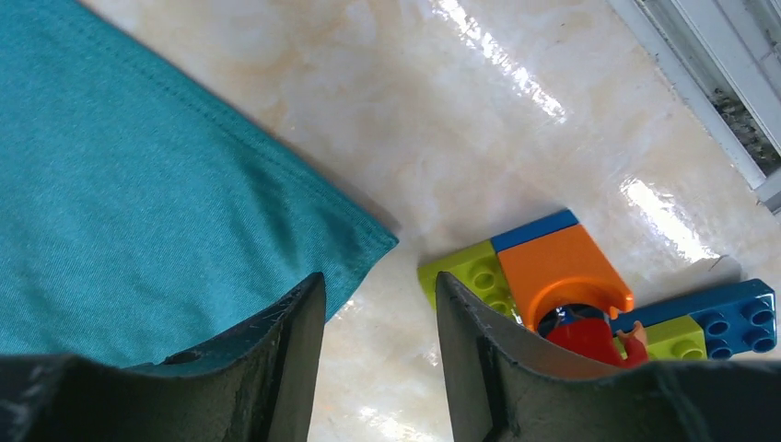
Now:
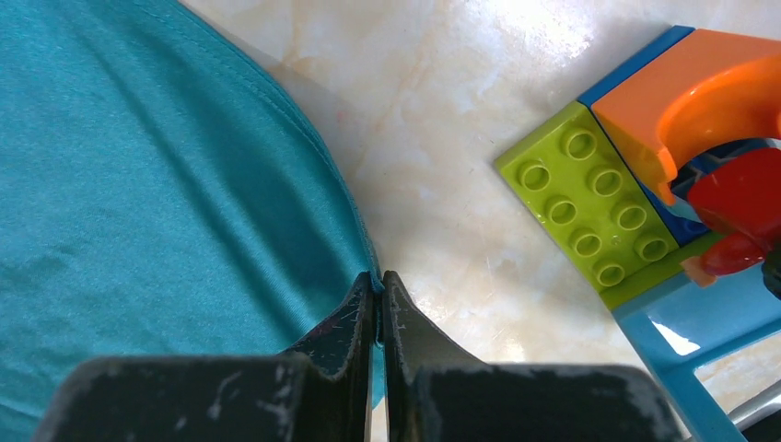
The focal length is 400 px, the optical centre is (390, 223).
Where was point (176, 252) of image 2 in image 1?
[130, 313]
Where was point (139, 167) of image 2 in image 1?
[108, 242]
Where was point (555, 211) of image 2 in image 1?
hidden
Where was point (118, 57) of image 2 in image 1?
[106, 161]
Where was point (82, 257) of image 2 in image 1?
[32, 305]
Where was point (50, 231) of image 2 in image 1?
[2, 281]
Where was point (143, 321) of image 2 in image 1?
hidden
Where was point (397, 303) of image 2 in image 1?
on the gripper
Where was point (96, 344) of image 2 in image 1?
hidden
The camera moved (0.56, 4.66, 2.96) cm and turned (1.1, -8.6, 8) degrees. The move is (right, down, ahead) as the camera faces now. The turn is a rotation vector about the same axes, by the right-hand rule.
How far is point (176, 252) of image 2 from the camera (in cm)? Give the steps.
Same point in image 1: (130, 313)
Lens distortion: small
With the camera's turn undone = (130, 313) rotated by (-1.1, 8.6, -8) degrees = (221, 343)
Parallax in y = 343 - 252 = 91 px
Pixels from centre = 343 - 223 = 120 px
Depth = (focal length * move down - pixels from centre * move ahead) / parallax = (400 * 4.66 - 120 * 2.96) / 91 = (1864 - 355.2) / 91 = 1508.8 / 91 = 16.6 cm
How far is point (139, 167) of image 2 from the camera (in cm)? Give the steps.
Same point in image 1: (108, 242)
Lens distortion: small
With the camera's turn undone = (108, 242) rotated by (-1.1, 8.6, -8) degrees = (195, 280)
Parallax in y = 280 - 167 = 113 px
Pixels from centre = 280 - 223 = 57 px
Depth = (focal length * move down - pixels from centre * move ahead) / parallax = (400 * 4.66 - 57 * 2.96) / 113 = (1864 - 168.72) / 113 = 1695.28 / 113 = 15.0 cm
